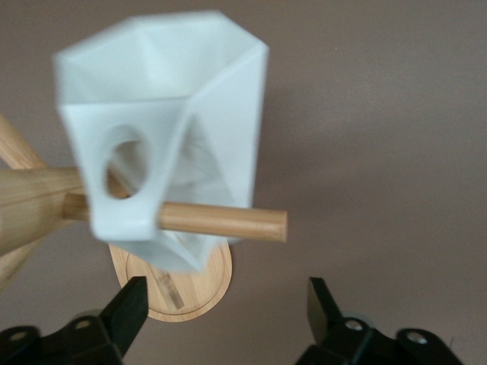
Move the jaws to point at the cup @ (163, 115): how far each way in cm? Don't use digits. Answer: Two centimetres to the left; nine centimetres up.
camera view, up or down, to get the fingers pointed at the peg @ (220, 221) Answer: Up.
